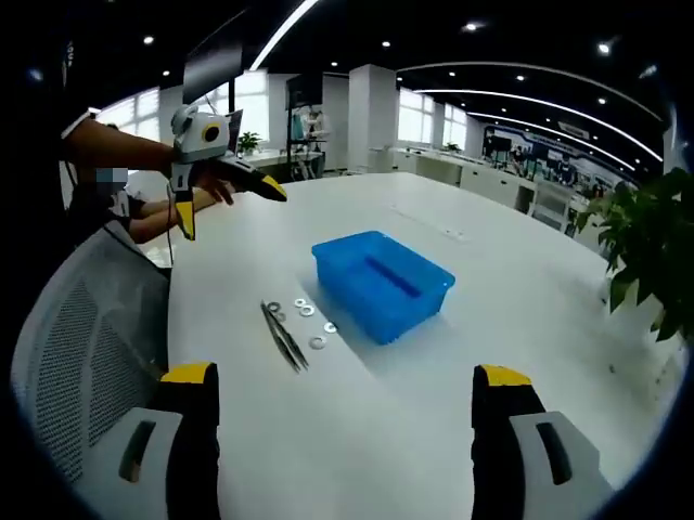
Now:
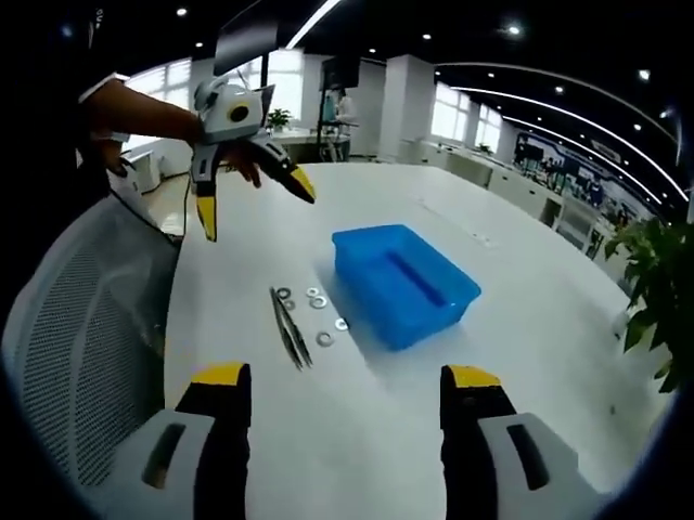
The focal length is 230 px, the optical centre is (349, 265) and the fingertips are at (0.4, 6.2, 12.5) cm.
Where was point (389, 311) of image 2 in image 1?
[373, 310]
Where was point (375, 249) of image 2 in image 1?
[354, 256]
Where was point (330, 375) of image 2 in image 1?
[325, 374]
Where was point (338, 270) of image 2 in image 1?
[321, 280]
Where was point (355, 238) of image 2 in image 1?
[333, 249]
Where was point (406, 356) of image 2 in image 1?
[392, 349]
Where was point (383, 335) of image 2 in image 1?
[369, 332]
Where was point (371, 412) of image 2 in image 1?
[368, 403]
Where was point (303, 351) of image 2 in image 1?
[298, 355]
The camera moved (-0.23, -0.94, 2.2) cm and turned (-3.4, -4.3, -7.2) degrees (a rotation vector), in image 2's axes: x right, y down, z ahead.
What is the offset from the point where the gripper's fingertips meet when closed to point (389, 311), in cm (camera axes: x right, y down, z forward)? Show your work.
In image 1: (373, 310)
Lens distortion: too large to triangulate
Estimated depth ≈ 20.5 cm
Right of the camera ≈ 3.7 cm
Down from the camera ≈ 4.2 cm
From the fingertips = (right, down, depth) - fingertips = (3.7, 4.2, 20.5) - (0.4, 6.2, 12.5) = (3.3, -2.0, 8.0) cm
Is that point where the fingertips would close? no
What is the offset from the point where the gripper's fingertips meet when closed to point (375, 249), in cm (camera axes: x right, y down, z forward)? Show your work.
In image 1: (354, 256)
Lens distortion: small
Without the rotation = (354, 256) rotated by (3.4, 4.3, 7.2) degrees = (373, 244)
Disparity in y = 244 - 249 = -5 px, too small to triangulate
Estimated depth ≈ 34.4 cm
Right of the camera = (x - centre x) × depth / focal length = (375 - 349) × 34.4 / 230 = 3.9 cm
Down from the camera = (y - centre y) × depth / focal length = (249 - 265) × 34.4 / 230 = -2.4 cm
From the fingertips = (right, down, depth) - fingertips = (3.9, -2.4, 34.4) - (0.4, 6.2, 12.5) = (3.5, -8.6, 21.9) cm
Is that point where the fingertips would close? no
